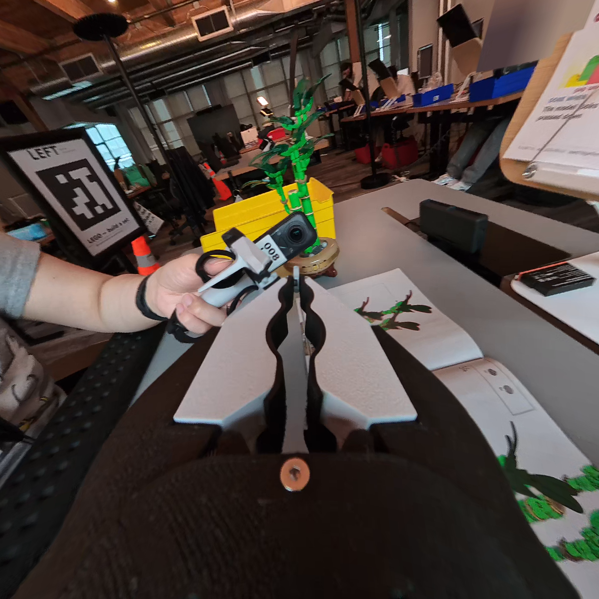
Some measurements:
**Question:** i need the depth for the point at (476, 131)
(A) 3.8 meters (B) 7.0 meters (C) 2.1 meters
**Answer:** (C) 2.1 meters

**Question:** Camera-to-bamboo model at pixel (299, 181) range?
(A) 0.3 meters (B) 0.6 meters
**Answer:** (A) 0.3 meters

**Question:** From the camera's point of view, is the booklet at pixel (405, 327) more than 0.6 meters away?
(A) No (B) Yes
**Answer:** (A) No

**Question:** In this image, which is closer: the point at (556, 552) or the point at (51, 332)?
(A) the point at (556, 552) (B) the point at (51, 332)
**Answer:** (A) the point at (556, 552)

